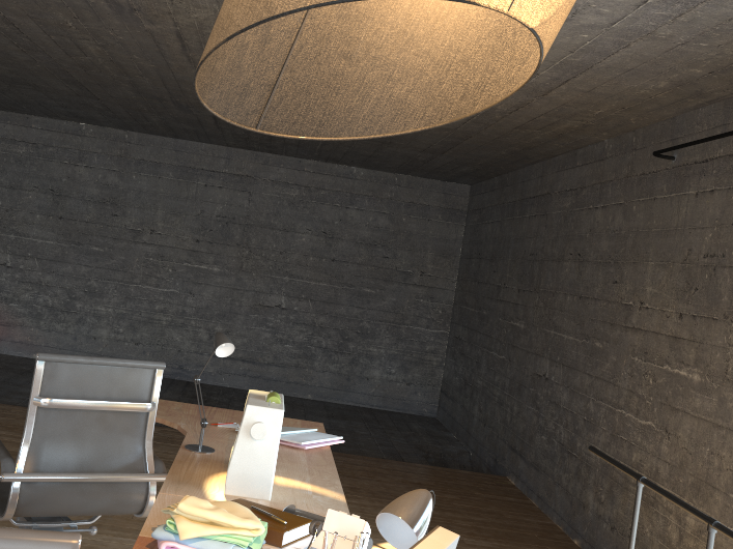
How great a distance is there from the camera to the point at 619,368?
535 centimetres

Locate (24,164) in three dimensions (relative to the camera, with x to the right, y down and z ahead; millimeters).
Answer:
(-3711, -1194, 9707)

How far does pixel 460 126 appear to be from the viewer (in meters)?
6.41

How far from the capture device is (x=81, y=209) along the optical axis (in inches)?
385

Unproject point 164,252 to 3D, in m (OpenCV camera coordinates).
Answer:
(-2.21, -0.24, 9.89)

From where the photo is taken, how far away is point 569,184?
6.72m

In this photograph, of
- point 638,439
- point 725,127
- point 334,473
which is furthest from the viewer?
point 638,439

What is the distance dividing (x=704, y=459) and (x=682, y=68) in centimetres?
175

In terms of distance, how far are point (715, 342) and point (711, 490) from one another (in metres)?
0.66

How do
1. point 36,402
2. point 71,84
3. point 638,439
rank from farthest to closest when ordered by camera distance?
1. point 71,84
2. point 638,439
3. point 36,402

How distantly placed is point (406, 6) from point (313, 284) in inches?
350

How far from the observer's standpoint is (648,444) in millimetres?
4843

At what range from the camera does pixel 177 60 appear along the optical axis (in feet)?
18.0

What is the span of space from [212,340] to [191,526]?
8.05m

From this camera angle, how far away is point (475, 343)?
8915 millimetres

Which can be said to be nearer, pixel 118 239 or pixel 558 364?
pixel 558 364

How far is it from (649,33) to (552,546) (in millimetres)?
3156

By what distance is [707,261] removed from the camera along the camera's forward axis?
14.7ft

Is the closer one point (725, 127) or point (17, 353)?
point (725, 127)

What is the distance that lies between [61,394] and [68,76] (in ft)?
14.2

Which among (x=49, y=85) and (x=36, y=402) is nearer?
(x=36, y=402)

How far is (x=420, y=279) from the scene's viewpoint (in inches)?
401

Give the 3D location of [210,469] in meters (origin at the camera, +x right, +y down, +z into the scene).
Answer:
(-0.49, 0.61, 2.91)
